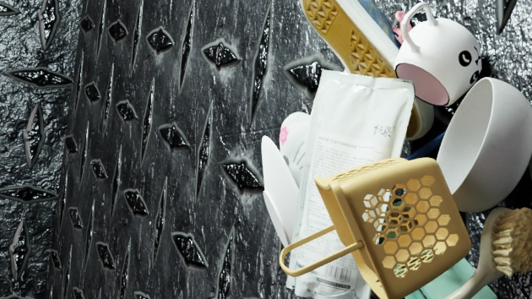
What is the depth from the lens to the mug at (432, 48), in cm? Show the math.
Edges: (400, 21), (480, 71)
True size across the view ≈ 10.2 cm
Apparent size = √((480 − 400)² + (71 − 21)²) = 94 px
Focal length ≈ 770 px
Distance = focal length × true size ÷ apparent size = 770 × 10.2 ÷ 94 = 83.6 cm
